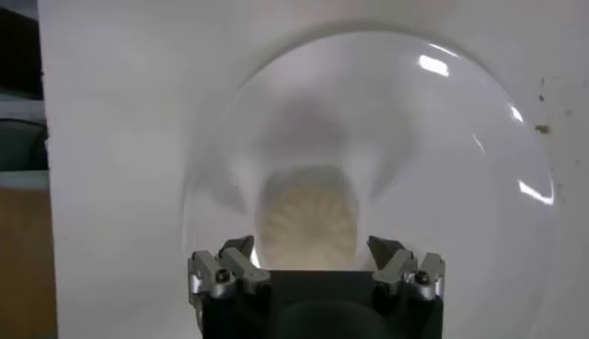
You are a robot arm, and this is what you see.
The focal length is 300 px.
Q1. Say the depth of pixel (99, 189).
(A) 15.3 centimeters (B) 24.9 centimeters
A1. B

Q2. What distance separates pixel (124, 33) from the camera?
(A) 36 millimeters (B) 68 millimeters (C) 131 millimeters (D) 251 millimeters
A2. D

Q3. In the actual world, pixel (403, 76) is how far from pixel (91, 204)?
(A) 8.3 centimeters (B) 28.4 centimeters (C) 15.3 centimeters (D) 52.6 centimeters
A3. B

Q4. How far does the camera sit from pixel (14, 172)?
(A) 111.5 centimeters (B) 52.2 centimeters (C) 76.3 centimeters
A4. C

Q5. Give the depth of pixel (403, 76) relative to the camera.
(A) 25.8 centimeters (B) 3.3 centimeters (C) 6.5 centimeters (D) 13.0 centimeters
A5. A

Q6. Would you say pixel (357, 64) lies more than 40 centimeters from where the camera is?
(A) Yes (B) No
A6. B

